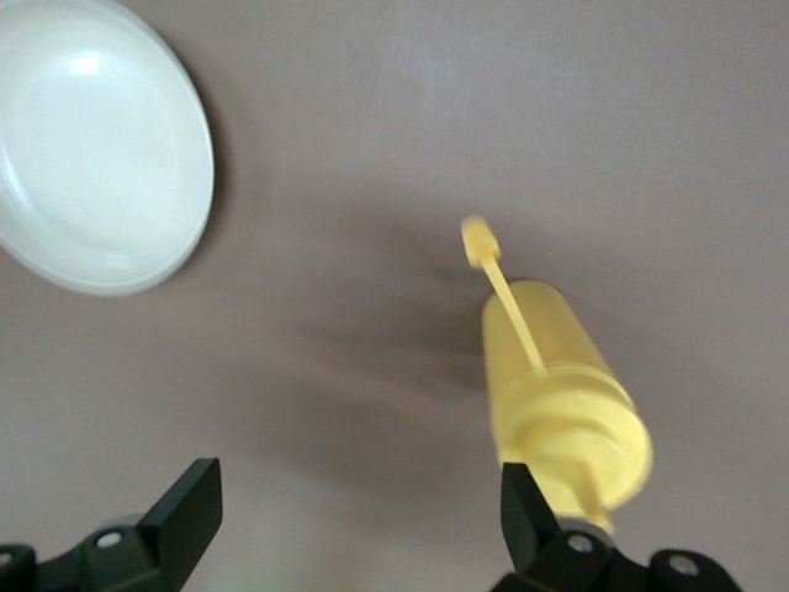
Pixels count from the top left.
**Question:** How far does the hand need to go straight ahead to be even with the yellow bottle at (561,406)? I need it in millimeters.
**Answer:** 22

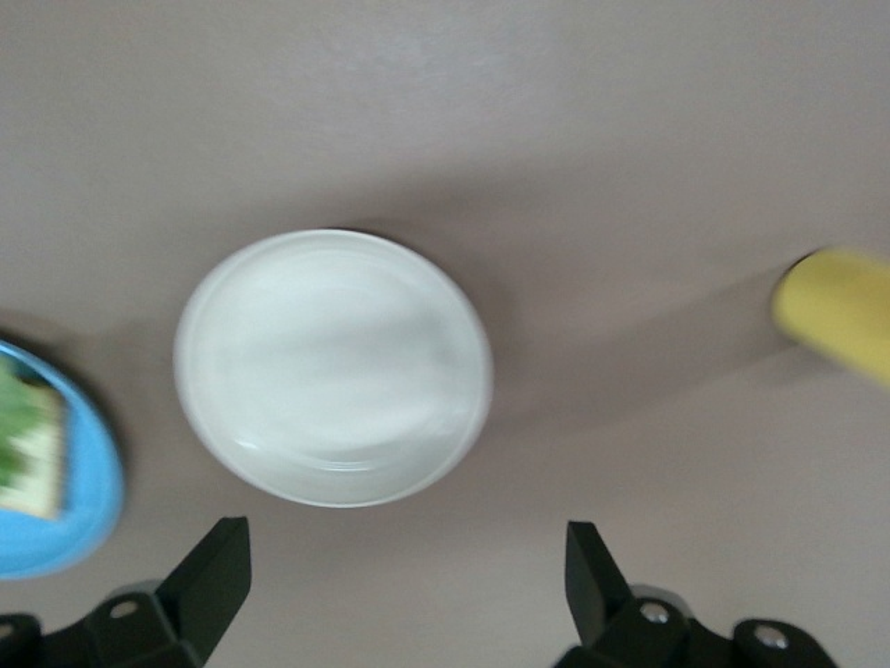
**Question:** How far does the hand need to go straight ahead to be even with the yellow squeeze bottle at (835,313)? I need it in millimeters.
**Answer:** 155

